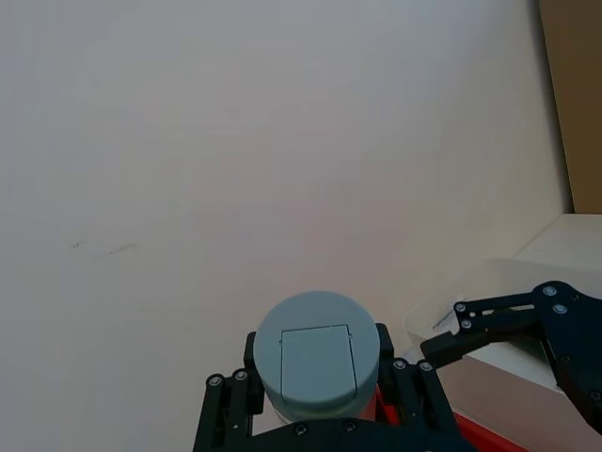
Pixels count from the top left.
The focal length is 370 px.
* **distance from camera to the spot at 451,131:** 24.7 inches
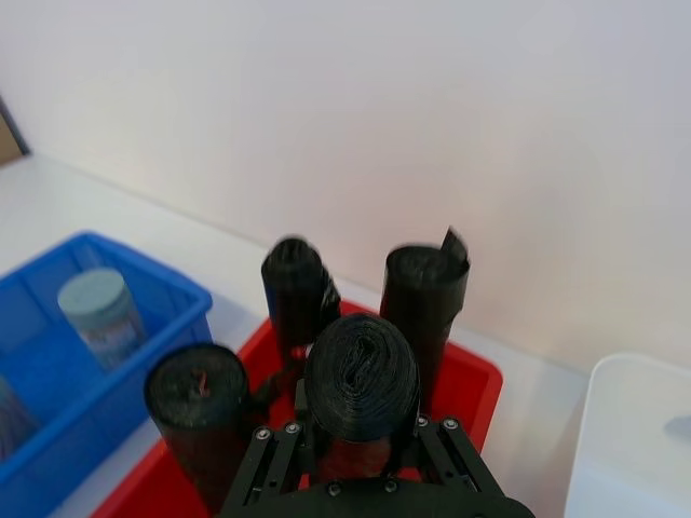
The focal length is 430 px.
* **distance from camera to the spot at 551,80:** 10.1 inches
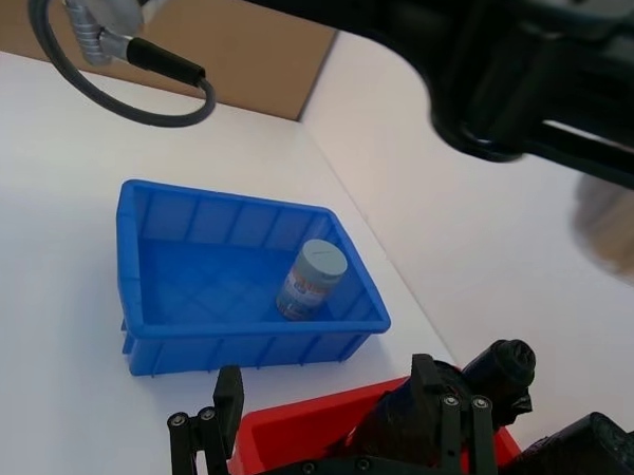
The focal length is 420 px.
* **distance from camera to the spot at 482,230:** 19.2 inches
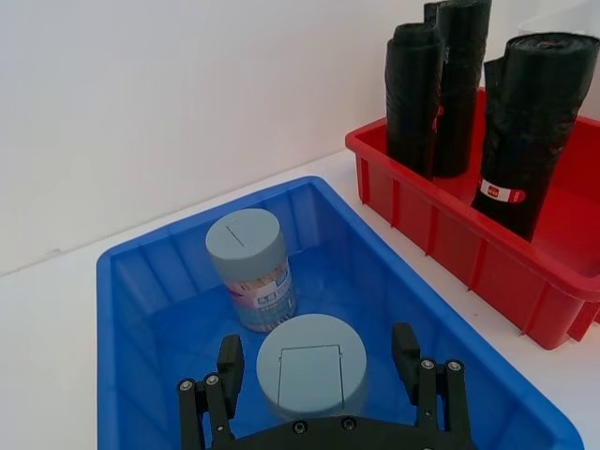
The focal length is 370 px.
* **distance from camera to the spot at 123,274:** 10.0 inches
